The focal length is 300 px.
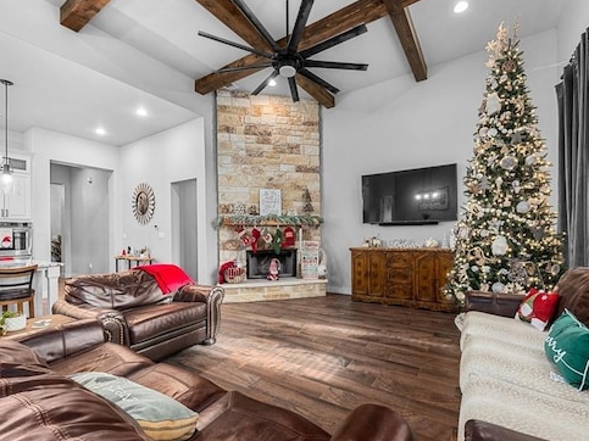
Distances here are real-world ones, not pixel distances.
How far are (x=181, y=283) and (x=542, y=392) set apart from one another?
3.26 metres

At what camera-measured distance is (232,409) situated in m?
1.25

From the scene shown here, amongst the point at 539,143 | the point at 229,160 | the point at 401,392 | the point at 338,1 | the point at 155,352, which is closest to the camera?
the point at 401,392

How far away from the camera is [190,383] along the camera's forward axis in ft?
4.77

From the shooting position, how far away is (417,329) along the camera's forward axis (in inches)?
138

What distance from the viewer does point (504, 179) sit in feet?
10.5

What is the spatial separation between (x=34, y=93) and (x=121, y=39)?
1.59 meters

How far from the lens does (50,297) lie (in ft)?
12.3

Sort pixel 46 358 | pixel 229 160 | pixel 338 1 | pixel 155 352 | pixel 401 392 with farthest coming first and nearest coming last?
pixel 229 160, pixel 338 1, pixel 155 352, pixel 401 392, pixel 46 358

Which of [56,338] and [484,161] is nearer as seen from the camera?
[56,338]

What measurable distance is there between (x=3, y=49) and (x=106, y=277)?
290cm

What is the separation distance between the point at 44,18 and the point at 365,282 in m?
5.38

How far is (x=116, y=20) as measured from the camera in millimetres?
3936

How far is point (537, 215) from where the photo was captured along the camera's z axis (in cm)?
305

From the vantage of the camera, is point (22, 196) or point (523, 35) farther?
point (22, 196)

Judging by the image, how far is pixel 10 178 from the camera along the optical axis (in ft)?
14.6

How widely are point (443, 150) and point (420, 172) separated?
0.49 m

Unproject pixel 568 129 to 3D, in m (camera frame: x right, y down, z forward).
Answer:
(2.85, -0.94, 3.07)

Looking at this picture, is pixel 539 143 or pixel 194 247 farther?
pixel 194 247

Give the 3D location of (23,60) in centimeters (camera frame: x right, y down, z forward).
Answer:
(-323, -191, 384)

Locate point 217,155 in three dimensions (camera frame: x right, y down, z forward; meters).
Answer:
(-1.39, -1.18, 5.66)

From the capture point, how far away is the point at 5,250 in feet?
18.1

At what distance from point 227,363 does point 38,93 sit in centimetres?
483
